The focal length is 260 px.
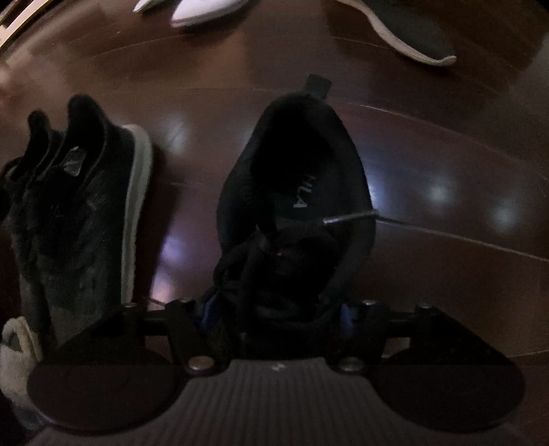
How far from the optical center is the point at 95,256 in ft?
0.607

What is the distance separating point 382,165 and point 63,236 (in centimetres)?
31.2

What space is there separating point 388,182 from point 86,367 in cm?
26.0

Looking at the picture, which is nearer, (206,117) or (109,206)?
(109,206)

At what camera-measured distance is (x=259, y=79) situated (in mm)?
268

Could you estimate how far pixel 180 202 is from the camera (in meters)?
0.247

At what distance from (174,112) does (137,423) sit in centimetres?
31.6

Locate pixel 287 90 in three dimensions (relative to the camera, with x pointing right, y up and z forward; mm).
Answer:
(11, 162, 262)

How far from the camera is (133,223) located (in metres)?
0.209

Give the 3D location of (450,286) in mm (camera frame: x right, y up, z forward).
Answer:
(173, -55, 209)

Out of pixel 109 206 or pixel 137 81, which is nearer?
pixel 109 206

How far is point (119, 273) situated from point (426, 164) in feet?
1.058

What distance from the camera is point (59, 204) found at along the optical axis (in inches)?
6.25

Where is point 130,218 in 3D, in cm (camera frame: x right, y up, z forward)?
(-13.4, 1.2, 20.5)

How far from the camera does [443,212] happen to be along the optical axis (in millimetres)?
222

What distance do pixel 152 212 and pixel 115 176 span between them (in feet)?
0.223

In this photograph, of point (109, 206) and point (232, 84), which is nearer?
point (109, 206)

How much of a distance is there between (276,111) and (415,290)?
0.651 feet

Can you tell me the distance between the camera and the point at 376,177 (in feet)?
0.769

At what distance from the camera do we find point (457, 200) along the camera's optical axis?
0.731 feet

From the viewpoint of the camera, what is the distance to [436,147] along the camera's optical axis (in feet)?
0.771
